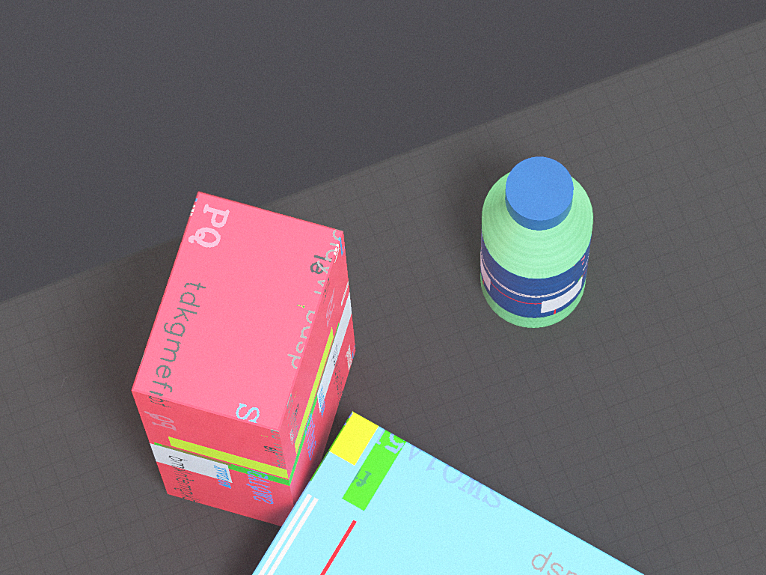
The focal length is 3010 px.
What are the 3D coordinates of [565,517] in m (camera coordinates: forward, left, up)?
(1.399, -0.085, -0.107)

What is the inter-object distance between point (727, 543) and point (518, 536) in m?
0.116

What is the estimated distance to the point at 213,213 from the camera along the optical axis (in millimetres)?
1273

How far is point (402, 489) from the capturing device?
4.402 ft

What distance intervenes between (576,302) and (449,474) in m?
0.128

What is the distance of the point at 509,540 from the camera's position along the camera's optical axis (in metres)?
1.333

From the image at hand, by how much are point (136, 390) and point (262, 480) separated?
10.2cm

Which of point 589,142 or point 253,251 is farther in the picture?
point 589,142

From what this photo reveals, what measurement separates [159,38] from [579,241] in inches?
36.35

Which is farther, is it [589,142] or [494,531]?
[589,142]

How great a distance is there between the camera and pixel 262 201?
2.179m

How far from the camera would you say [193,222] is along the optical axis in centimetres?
127.1

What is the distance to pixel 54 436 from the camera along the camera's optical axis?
1.417 m

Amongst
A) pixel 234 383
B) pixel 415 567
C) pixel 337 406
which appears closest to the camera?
pixel 234 383

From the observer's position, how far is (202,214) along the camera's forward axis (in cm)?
127.3

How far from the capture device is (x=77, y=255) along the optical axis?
2168 mm

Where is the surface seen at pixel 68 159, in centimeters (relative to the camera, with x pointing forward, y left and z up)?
(219.3, 22.9, 9.4)
